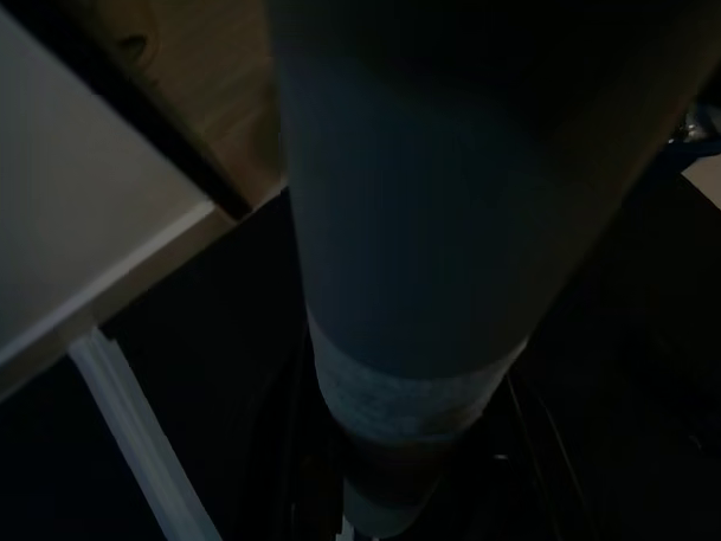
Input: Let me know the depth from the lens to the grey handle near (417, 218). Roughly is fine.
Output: 4 cm
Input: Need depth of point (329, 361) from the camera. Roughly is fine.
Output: 6 cm
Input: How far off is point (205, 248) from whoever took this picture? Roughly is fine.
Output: 74 cm
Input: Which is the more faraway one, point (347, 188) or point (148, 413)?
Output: point (148, 413)
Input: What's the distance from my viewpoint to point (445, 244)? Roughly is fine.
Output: 4 cm
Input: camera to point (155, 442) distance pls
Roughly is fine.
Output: 66 cm
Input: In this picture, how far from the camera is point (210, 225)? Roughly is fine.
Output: 76 cm
